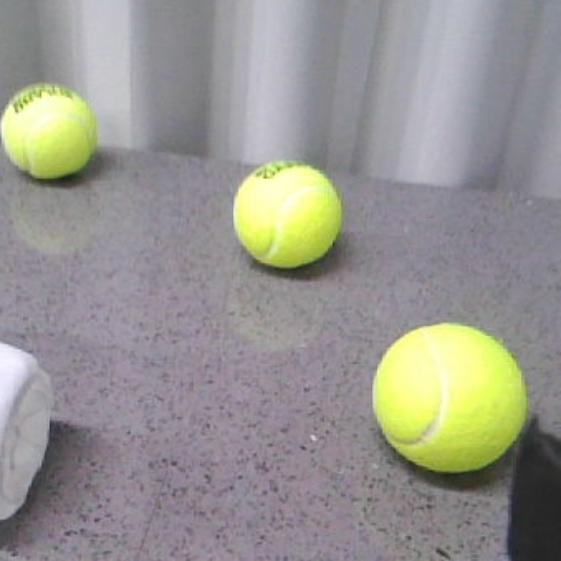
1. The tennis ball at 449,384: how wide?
Close to 0.065 m.
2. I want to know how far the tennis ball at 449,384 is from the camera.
0.348 m or so.
